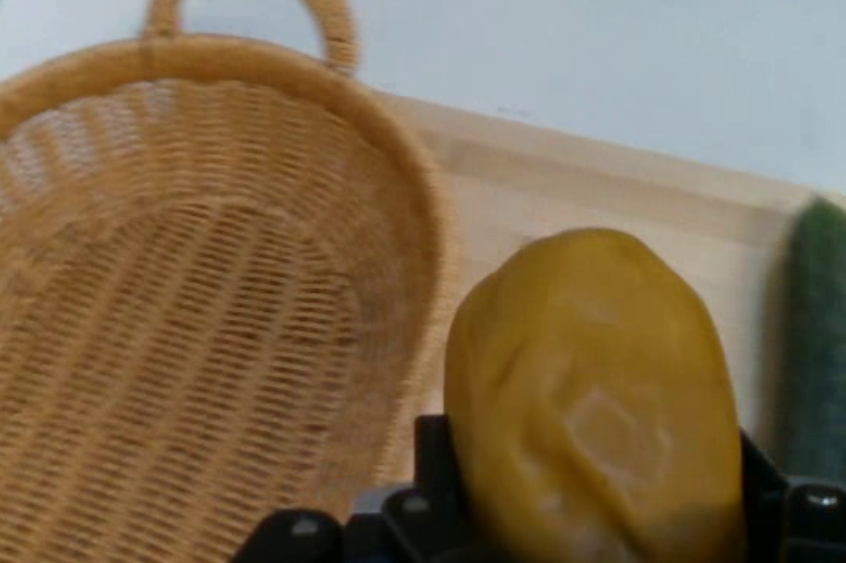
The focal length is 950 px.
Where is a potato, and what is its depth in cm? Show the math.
Pixel: (594, 415)
Opposite edges: (453, 436), (736, 409)
Size in the image = √((736 − 453)² + (436 − 409)²) = 284 px
Actual size ≈ 4.6 cm
Depth = focal length × actual size / size in the image = 950 × 4.6 / 284 = 15.4 cm
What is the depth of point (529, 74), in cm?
55.5
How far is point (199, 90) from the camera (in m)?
0.471
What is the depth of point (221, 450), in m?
0.419
